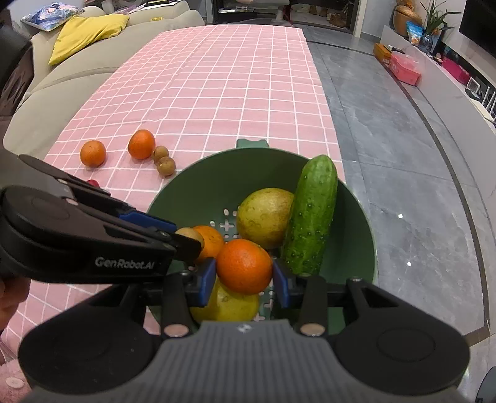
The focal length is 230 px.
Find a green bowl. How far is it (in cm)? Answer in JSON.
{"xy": [207, 193], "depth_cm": 24.1}
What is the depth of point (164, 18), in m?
0.978
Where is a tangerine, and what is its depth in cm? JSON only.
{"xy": [92, 154], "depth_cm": 30.5}
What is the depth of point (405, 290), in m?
0.598
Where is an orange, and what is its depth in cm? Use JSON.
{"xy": [243, 263], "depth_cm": 13.4}
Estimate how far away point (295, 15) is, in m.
2.413
